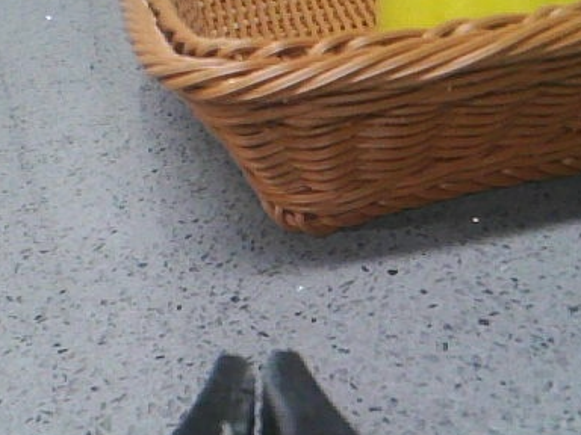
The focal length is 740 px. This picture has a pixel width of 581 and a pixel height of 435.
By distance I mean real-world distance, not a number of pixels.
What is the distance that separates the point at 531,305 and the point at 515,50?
6.6 centimetres

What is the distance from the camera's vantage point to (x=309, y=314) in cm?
19.8

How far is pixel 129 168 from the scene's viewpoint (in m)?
0.270

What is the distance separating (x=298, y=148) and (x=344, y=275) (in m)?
0.041

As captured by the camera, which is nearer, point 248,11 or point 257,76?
point 257,76

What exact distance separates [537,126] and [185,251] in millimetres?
107

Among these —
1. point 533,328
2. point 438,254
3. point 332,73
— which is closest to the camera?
point 332,73

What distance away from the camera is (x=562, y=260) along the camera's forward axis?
0.690ft

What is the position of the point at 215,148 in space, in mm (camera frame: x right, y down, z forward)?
(-28, -26, 278)

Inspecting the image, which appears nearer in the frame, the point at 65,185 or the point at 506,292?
the point at 506,292

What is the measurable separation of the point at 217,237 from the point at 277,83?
77 mm

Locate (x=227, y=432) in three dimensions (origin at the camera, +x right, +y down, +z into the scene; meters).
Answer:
(-0.007, 0.025, 0.085)

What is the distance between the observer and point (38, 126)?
0.306 m

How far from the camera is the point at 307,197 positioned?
21.1 centimetres

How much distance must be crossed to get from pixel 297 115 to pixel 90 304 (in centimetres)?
8.1

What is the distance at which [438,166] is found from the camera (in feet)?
0.693

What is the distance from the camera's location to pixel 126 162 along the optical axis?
27.5 cm

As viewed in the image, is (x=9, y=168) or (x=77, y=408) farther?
(x=9, y=168)

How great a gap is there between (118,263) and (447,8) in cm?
13.8

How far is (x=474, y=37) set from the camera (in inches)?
6.85

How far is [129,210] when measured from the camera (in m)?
0.246

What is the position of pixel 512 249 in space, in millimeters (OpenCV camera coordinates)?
(63, 9, 216)

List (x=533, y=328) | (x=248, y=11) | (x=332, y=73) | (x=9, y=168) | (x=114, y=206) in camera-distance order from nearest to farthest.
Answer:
(x=332, y=73) < (x=533, y=328) < (x=114, y=206) < (x=9, y=168) < (x=248, y=11)
